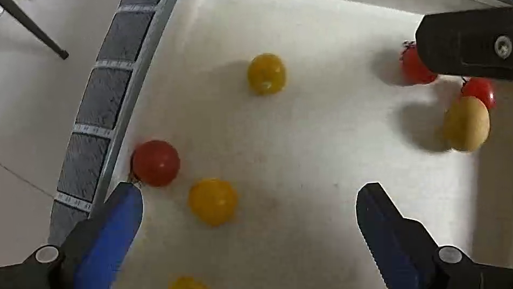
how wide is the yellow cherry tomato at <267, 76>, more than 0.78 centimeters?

yes

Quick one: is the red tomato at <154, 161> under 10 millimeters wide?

no

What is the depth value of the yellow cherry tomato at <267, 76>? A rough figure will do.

approximately 16 centimeters

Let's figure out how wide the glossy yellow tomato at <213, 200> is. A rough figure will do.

approximately 2 centimeters

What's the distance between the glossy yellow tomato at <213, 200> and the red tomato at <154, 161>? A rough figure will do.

approximately 3 centimeters

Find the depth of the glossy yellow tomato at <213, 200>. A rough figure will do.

approximately 14 centimeters

